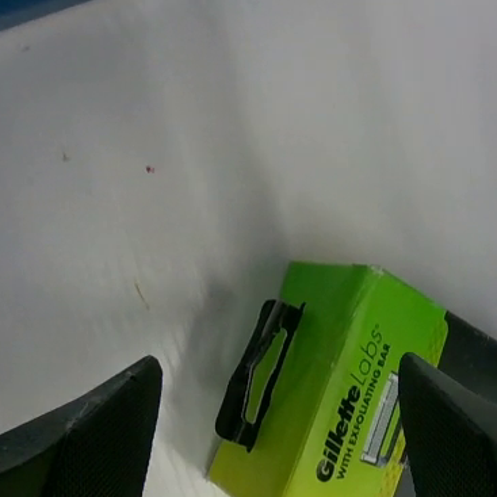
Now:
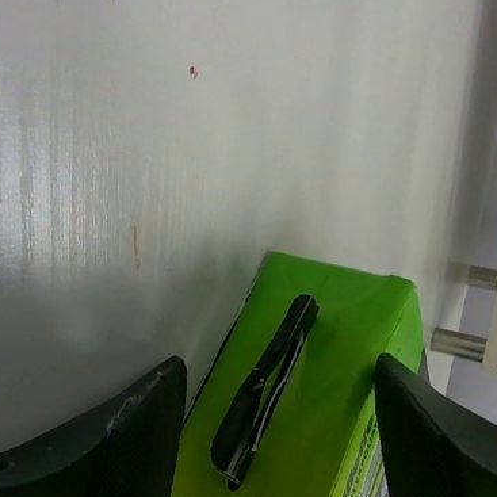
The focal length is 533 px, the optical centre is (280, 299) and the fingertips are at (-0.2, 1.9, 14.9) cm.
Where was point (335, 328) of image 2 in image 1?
[311, 320]
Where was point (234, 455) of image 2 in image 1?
[236, 427]
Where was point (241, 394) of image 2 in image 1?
[233, 383]
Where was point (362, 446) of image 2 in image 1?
[347, 412]
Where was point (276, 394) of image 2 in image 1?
[270, 378]
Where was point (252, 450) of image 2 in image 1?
[251, 422]
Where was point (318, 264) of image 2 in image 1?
[316, 266]
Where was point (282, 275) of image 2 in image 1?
[291, 281]
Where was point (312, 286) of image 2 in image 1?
[308, 286]
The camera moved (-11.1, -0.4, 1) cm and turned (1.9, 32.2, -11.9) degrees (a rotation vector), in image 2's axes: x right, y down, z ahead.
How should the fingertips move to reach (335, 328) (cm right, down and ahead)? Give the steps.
Match in image 1: (311, 320)
Lens distortion: small
Without the rotation = (311, 320) rotated by (-1.9, -32.2, 11.9) degrees = (-20, 314)
Disparity in x = -20 - 335 = -355 px
Pixels from centre = -20 - 280 = -300 px
Depth = (focal length * move right - pixels from centre * move ahead) / disparity = (533 * (-11.1) - (-300) * 1) / (-355) = (-5916.3 - (-300)) / (-355) = -5616.3 / (-355) = 15.8 cm
Right of the camera = (x - centre x) * depth / focal length = (335 - 280) * 15.8 / 533 = 1.6 cm
Down from the camera = (y - centre y) * depth / focal length = (328 - 299) * 15.8 / 533 = 0.9 cm
From the fingertips = (right, down, depth) - fingertips = (1.6, 0.9, 15.8) - (-0.2, 1.9, 14.9) = (1.8, -1.0, 0.9) cm
If I closed now, would that point be between the fingertips? maybe
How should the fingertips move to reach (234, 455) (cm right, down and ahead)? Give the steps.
Match in image 1: (236, 427)
Lens distortion: small
Without the rotation = (236, 427) rotated by (-1.9, -32.2, 11.9) degrees = (-160, 430)
Disparity in x = -160 - 234 = -394 px
Pixels from centre = -160 - 280 = -440 px
Depth = (focal length * move right - pixels from centre * move ahead) / disparity = (533 * (-11.1) - (-440) * 1) / (-394) = (-5916.3 - (-440)) / (-394) = -5476.3 / (-394) = 13.9 cm
Right of the camera = (x - centre x) * depth / focal length = (234 - 280) * 13.9 / 533 = -1.2 cm
Down from the camera = (y - centre y) * depth / focal length = (455 - 299) * 13.9 / 533 = 4.1 cm
From the fingertips = (right, down, depth) - fingertips = (-1.2, 4.1, 13.9) - (-0.2, 1.9, 14.9) = (-1.0, 2.2, -1.0) cm
If I closed now, would that point be between the fingertips? yes
